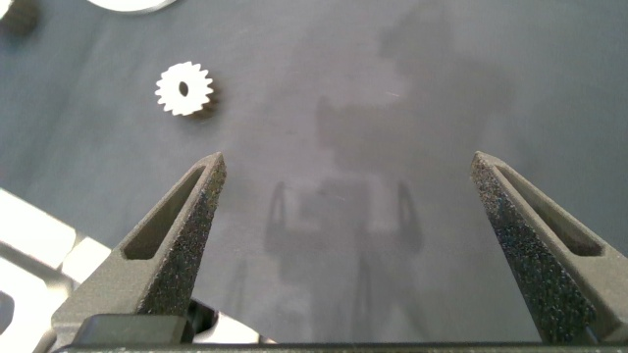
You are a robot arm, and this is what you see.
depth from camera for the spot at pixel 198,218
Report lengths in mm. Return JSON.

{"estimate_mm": 101}

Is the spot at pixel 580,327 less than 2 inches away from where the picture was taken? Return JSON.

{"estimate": false}

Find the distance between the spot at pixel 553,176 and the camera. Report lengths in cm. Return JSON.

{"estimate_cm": 26.1}

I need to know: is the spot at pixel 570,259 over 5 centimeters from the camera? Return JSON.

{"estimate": true}

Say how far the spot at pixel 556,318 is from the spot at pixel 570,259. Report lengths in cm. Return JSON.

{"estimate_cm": 1.6}

